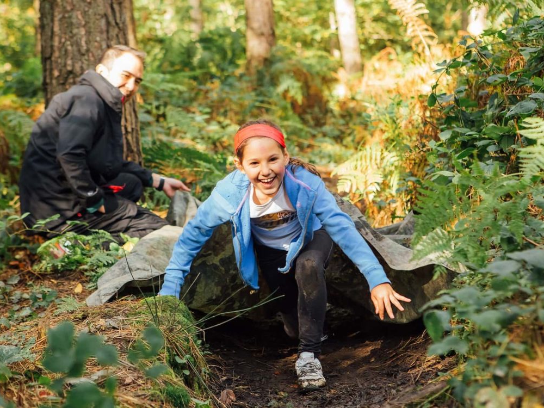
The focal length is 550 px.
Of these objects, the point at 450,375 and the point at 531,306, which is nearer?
the point at 531,306

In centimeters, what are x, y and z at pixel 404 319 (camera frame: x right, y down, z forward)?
(84, 73, 349)

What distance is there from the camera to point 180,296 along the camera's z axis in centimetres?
362

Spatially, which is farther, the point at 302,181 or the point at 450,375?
the point at 302,181

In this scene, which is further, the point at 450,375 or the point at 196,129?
the point at 196,129

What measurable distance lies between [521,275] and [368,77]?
7.13 meters

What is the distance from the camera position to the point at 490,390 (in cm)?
171

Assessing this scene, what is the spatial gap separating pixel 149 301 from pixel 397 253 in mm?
1572

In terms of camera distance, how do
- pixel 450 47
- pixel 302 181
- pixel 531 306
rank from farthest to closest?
pixel 450 47 > pixel 302 181 > pixel 531 306

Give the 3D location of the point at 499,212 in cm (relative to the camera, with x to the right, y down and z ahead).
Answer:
(92, 3, 224)

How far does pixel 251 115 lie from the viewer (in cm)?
886

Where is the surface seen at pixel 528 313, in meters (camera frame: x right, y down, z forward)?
(0.86, 0.37, 1.87)

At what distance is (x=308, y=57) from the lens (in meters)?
11.4

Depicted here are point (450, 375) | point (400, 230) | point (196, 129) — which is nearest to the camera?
point (450, 375)

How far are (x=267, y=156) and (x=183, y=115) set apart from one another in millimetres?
5001

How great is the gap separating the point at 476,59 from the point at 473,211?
1.54m

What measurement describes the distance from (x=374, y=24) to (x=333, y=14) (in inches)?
50.0

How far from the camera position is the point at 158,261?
392 cm

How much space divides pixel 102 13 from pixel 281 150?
3.35 meters

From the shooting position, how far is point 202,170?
5.89 meters

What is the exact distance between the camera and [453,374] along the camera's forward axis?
8.07ft

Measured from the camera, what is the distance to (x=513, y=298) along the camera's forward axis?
79.8 inches

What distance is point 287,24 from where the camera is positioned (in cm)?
1528
